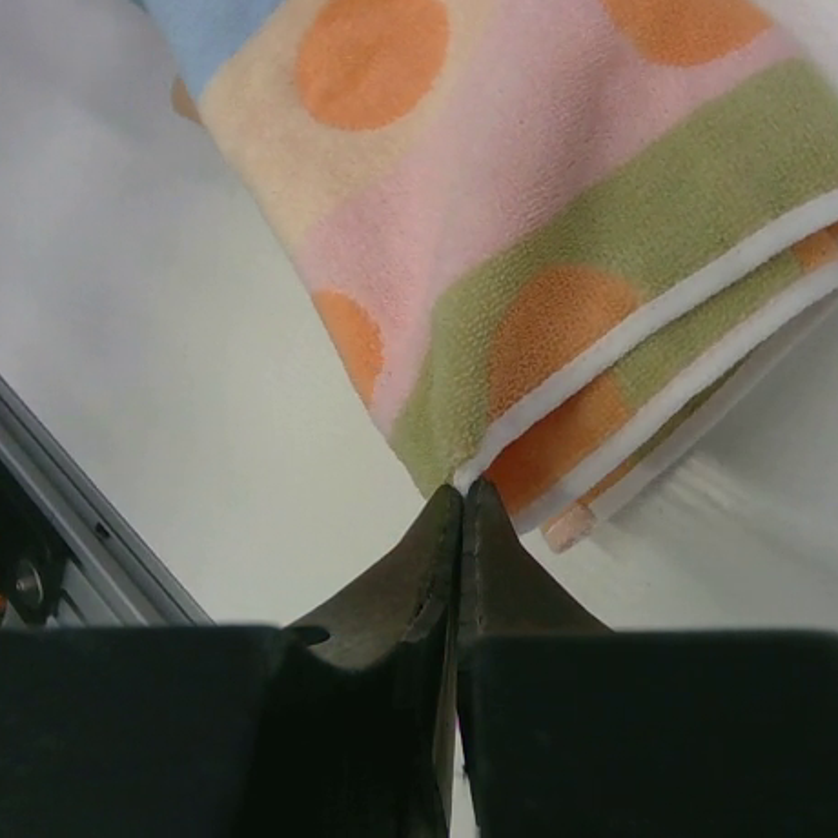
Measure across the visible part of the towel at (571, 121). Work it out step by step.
Actual span ≈ 12.2 cm
Edges: (302, 279), (762, 10)
Span in pixels = √((762 - 302)² + (279 - 10)²) = 533 px
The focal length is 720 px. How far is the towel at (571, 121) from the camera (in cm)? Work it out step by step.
Distance from the camera = focal length · actual span / span in pixels = 720 · 12.2 / 533 = 16.5 cm
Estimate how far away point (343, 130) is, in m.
0.189
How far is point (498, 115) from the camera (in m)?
0.162
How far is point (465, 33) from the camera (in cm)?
17.5
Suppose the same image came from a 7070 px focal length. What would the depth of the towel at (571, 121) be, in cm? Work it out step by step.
Distance from the camera = focal length · actual span / span in pixels = 7070 · 12.2 / 533 = 161.8 cm
